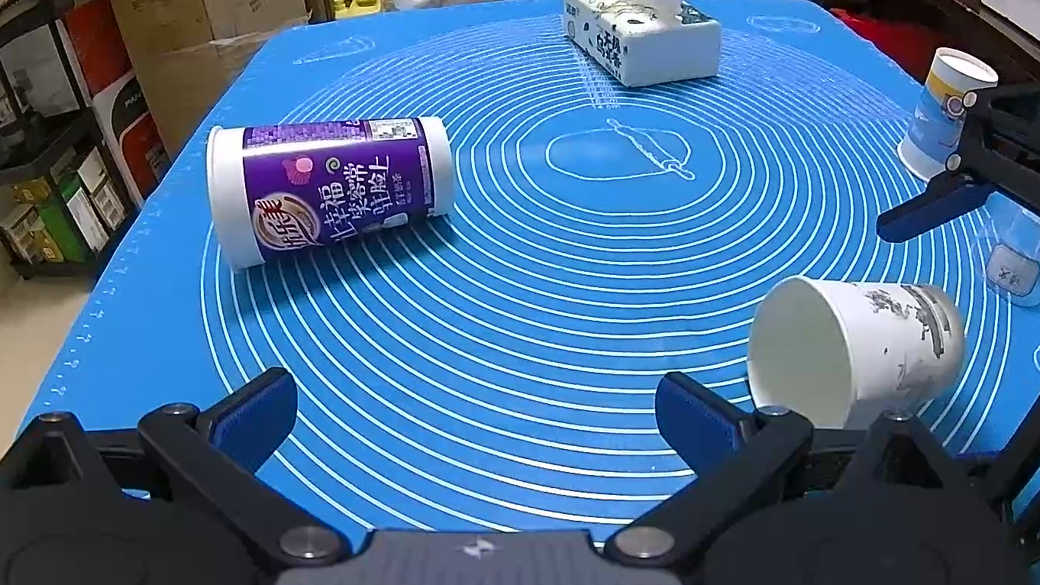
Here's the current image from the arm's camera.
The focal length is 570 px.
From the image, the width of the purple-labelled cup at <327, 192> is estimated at 63 mm.
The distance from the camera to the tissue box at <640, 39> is 401 mm.
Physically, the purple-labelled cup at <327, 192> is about 126 mm in length.
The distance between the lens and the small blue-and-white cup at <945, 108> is 277 mm.
